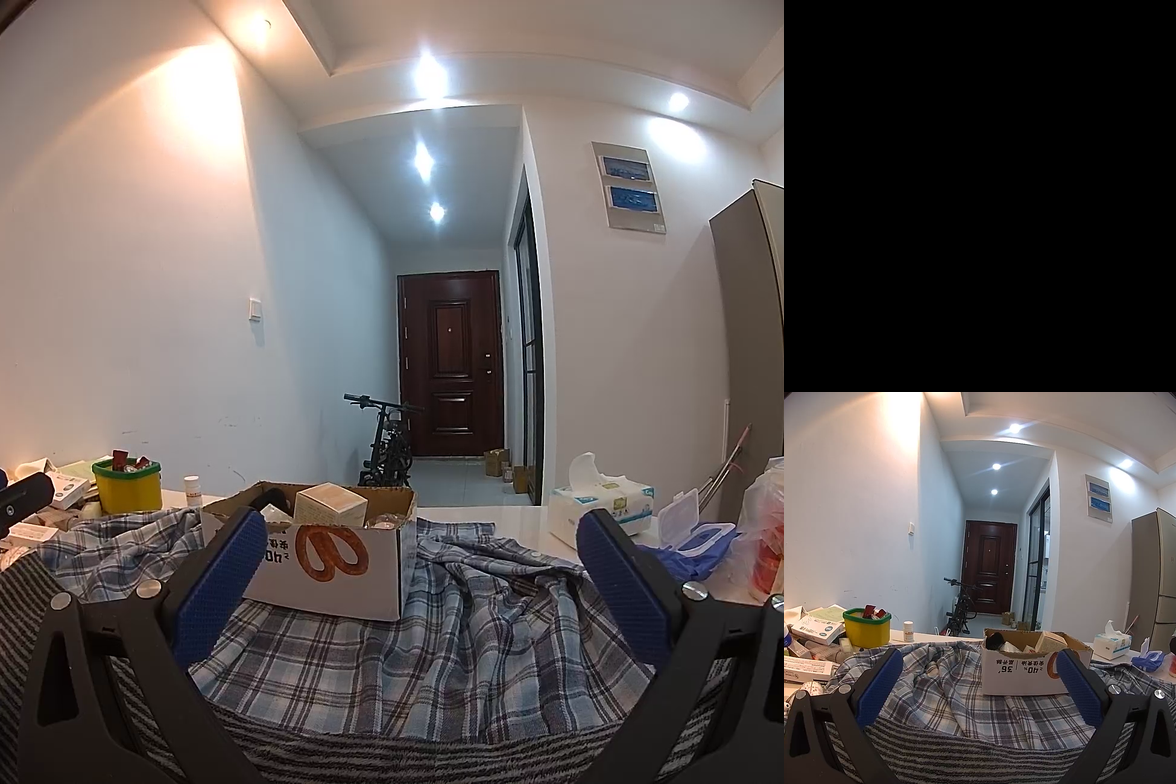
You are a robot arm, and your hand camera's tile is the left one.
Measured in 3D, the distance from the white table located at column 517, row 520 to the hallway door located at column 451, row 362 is 12.4 feet.
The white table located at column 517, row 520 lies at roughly 1.7 feet from the camera.
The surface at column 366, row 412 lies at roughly 10.1 feet from the camera.
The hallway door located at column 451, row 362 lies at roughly 13.9 feet from the camera.
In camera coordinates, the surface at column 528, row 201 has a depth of 7.0 feet.
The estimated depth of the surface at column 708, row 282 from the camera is 4.1 feet.
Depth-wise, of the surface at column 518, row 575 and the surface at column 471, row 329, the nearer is the surface at column 518, row 575.
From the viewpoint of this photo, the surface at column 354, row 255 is 9.1 feet away.
